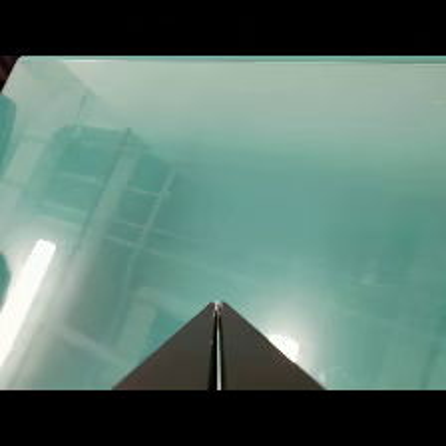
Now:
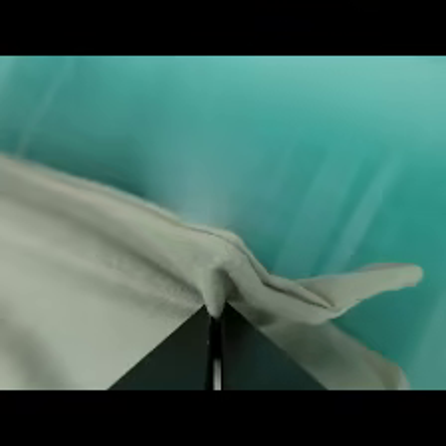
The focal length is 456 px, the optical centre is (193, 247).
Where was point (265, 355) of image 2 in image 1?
on the gripper
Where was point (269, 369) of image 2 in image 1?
on the gripper
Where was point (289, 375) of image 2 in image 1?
on the gripper
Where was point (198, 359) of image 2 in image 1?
on the gripper
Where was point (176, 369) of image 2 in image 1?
on the gripper
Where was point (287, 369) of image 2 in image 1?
on the gripper
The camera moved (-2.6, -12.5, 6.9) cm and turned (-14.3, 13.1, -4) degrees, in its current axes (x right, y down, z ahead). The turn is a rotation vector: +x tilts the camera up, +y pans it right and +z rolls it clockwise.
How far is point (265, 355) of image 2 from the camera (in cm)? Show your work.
Match in image 1: it moves with the camera, so can't triangulate
Depth ≈ 12.0 cm
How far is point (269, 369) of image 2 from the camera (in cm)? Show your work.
Match in image 1: it moves with the camera, so can't triangulate
Depth ≈ 11.1 cm
